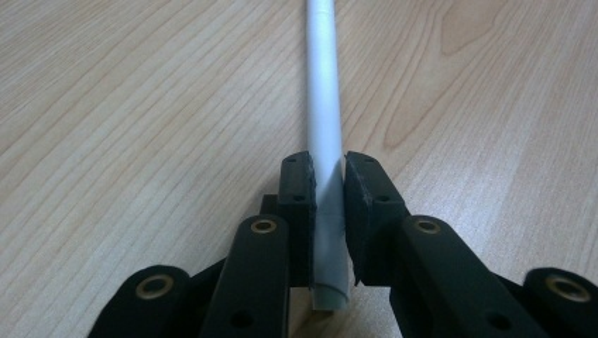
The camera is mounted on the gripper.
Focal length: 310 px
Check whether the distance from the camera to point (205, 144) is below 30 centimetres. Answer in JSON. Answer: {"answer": true}
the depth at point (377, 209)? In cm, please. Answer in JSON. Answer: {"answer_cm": 7.3}
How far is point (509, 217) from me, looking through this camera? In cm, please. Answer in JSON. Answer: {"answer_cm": 11.2}
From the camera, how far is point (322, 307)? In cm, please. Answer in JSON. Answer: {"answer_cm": 8.6}
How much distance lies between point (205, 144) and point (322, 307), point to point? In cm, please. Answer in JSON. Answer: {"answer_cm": 7.4}
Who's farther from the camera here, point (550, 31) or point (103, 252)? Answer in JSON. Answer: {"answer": "point (550, 31)"}
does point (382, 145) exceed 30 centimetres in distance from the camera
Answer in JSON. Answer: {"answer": false}
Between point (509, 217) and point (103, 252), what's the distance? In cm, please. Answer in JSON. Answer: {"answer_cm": 14.5}
